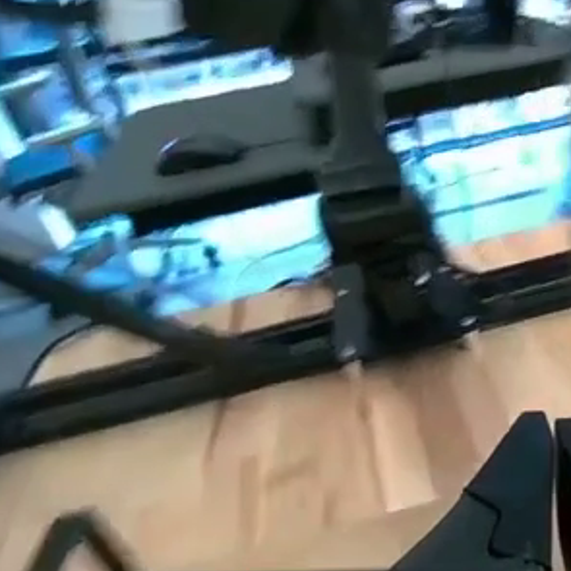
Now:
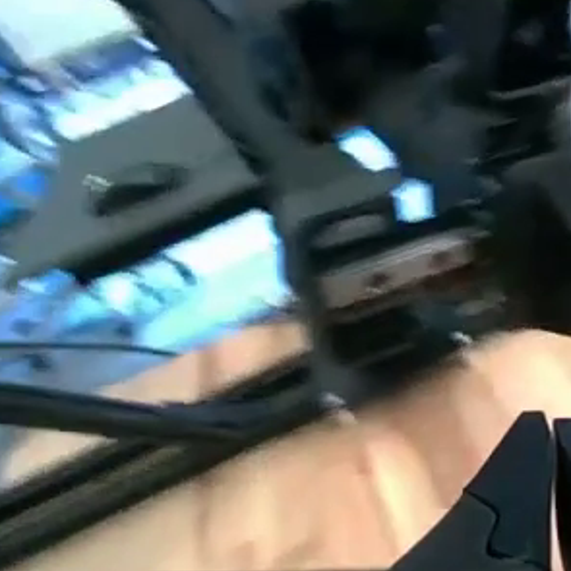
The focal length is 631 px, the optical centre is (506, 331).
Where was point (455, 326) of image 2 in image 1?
[461, 311]
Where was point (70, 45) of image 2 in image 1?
[154, 28]
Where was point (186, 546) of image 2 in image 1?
[198, 452]
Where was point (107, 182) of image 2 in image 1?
[178, 147]
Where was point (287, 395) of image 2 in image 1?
[309, 343]
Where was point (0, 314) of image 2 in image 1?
hidden
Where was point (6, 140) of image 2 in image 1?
[76, 103]
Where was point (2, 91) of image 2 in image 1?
[83, 59]
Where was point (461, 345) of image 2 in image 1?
[464, 330]
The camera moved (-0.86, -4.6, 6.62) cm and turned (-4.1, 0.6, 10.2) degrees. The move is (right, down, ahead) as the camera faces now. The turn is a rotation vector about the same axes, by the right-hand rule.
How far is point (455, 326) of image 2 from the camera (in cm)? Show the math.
In image 1: (461, 311)
Lens distortion: small
Corrected for the turn = (461, 311) rotated by (4.1, -0.6, -10.2) degrees = (447, 275)
Parallax in y = 275 - 326 = -51 px
Pixels from centre = 275 - 331 = -56 px
Depth = (focal length × move down - pixels from centre × move ahead) / parallax = (631 × (-4.6) - (-56) × 6.62) / (-51) = (-2902.6 - (-370.72)) / (-51) = -2531.88 / (-51) = 49.6 cm
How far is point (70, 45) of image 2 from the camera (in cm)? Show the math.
In image 1: (154, 28)
Lens distortion: too large to triangulate
Depth by eye ≈ 249.6 cm
